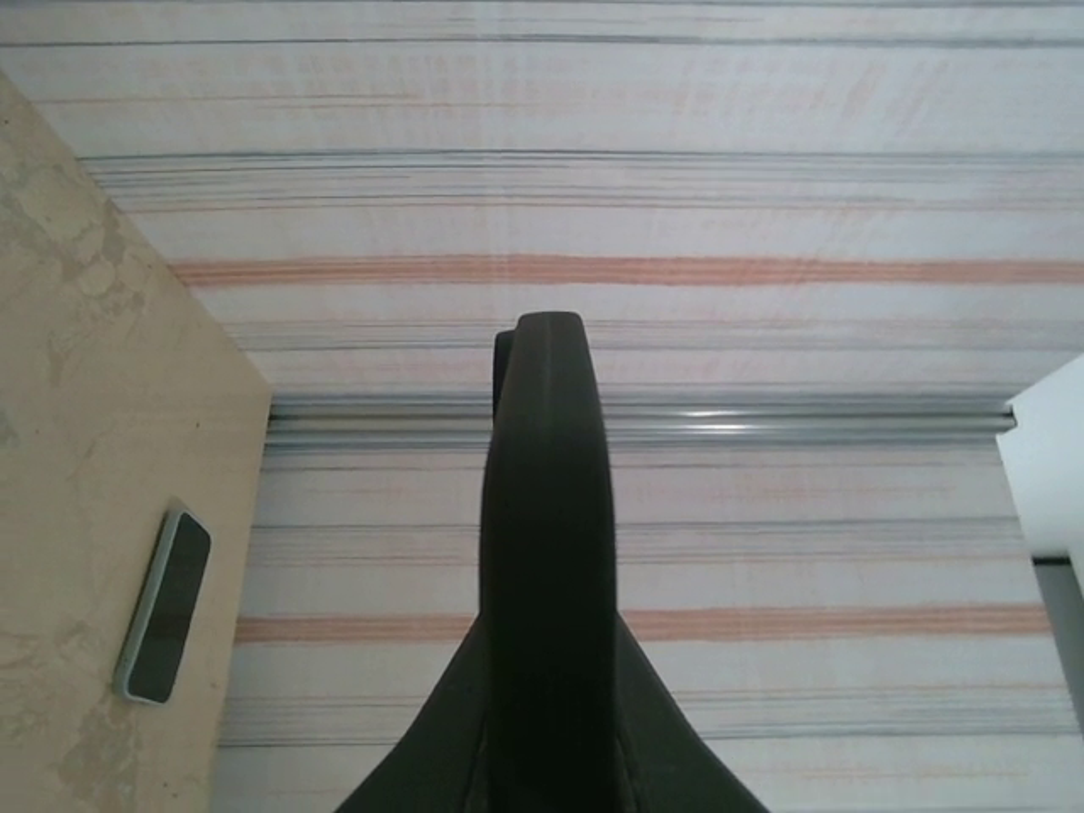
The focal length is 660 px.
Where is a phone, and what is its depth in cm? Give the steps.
Pixel: (148, 664)
Edges: (137, 700), (194, 517)
Size in pixels = sqrt((194 - 137)**2 + (700 - 517)**2) = 192 px
Physical size ~ 14.9 cm
Distance = focal length * physical size / size in pixels = 660 * 14.9 / 192 = 51.2 cm
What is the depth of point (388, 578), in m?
0.782
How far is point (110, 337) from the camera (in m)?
0.485
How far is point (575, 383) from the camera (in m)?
0.078
